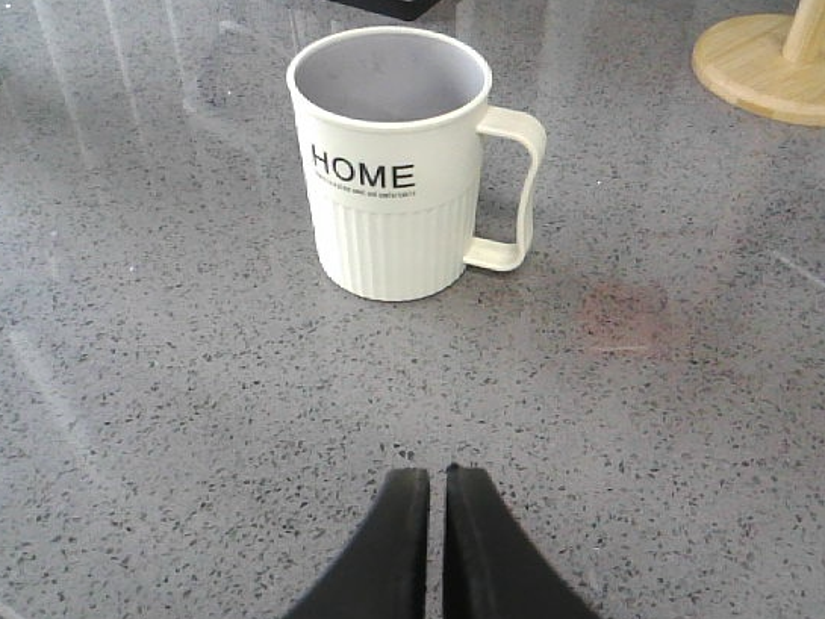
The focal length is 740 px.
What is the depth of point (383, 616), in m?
0.07
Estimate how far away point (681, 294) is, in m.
0.36
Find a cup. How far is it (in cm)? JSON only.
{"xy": [394, 111], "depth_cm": 35.9}
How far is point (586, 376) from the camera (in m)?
0.32
